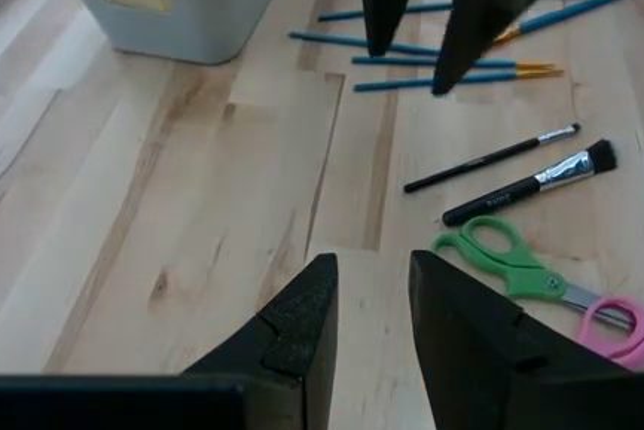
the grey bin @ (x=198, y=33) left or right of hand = Left.
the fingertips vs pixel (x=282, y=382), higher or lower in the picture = Higher.
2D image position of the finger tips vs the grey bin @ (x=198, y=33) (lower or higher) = Lower.
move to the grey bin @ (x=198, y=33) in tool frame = 0.113 m to the left; 0.041 m up; 0.295 m forward.
